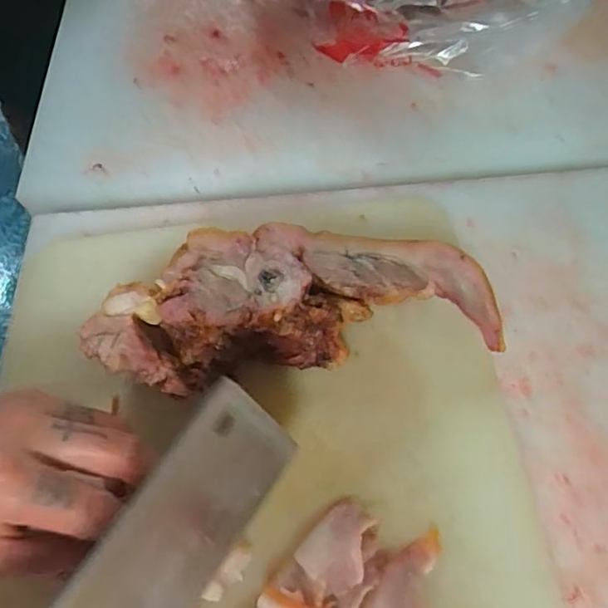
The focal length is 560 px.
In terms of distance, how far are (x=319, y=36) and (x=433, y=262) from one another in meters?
0.30

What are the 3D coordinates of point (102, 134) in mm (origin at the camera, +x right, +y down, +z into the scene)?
(-189, -158, 526)

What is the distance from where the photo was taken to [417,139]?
486mm

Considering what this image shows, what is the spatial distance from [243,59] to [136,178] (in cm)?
16.9

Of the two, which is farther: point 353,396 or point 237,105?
point 237,105

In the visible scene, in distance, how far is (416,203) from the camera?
0.45 meters

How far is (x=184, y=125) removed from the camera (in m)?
0.52

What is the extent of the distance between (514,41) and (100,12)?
428 millimetres

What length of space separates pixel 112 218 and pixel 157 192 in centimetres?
4.7

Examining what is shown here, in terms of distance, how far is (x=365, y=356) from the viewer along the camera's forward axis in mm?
364

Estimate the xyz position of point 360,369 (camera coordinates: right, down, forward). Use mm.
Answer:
(37, 42, 361)

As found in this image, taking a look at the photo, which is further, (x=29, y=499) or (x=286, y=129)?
(x=286, y=129)

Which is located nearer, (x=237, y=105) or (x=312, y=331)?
(x=312, y=331)

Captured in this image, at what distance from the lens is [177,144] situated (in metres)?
0.52

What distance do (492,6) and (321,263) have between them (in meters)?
0.28

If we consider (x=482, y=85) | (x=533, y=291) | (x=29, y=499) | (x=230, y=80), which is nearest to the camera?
(x=29, y=499)

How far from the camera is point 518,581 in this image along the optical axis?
1.007 feet

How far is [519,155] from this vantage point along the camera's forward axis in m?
0.47

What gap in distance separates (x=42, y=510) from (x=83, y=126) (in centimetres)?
39.4

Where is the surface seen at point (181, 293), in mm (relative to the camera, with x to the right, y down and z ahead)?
(-72, -6, 329)

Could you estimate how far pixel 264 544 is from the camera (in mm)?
315

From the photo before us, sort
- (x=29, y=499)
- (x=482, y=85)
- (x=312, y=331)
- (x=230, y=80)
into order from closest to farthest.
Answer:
(x=29, y=499) → (x=312, y=331) → (x=482, y=85) → (x=230, y=80)

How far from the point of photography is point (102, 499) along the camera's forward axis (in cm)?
26.4
